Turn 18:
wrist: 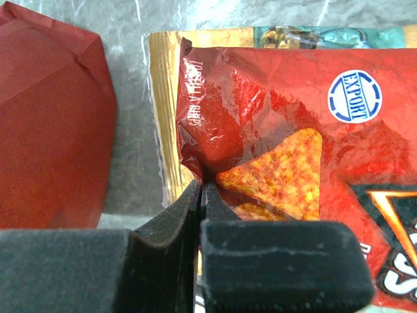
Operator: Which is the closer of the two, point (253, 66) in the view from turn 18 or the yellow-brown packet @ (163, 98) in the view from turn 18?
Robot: Point (253, 66) in the view from turn 18.
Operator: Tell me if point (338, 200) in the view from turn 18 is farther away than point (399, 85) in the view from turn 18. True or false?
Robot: True.
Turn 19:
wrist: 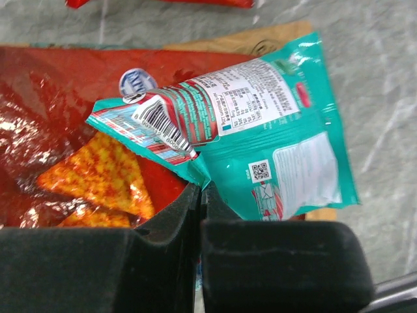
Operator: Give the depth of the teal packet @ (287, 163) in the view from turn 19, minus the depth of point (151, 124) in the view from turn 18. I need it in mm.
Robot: -147 mm.
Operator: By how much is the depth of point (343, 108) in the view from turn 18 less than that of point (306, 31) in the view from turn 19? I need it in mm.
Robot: 108 mm.
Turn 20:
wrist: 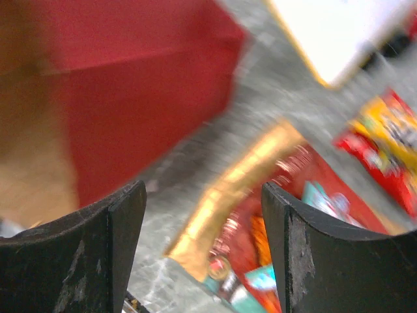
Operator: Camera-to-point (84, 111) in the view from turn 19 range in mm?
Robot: 142 mm.
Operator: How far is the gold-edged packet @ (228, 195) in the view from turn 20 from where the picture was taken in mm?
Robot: 298 mm.
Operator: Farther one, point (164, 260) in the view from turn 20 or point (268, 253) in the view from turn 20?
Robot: Point (164, 260) in the view from turn 20.
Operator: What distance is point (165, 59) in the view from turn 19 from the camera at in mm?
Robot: 167 mm.
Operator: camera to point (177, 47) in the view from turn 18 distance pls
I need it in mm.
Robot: 161 mm.
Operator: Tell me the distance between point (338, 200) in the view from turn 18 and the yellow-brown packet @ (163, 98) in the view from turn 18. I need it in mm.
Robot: 127 mm.
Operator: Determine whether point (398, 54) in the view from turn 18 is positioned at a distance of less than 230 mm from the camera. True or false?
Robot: True.
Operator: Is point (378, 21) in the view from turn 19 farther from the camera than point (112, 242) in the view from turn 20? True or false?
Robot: True.
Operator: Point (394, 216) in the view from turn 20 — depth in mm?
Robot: 342 mm.
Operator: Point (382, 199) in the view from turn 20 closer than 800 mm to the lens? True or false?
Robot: True.
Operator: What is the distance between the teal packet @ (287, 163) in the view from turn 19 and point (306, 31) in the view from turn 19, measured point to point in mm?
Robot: 144 mm.
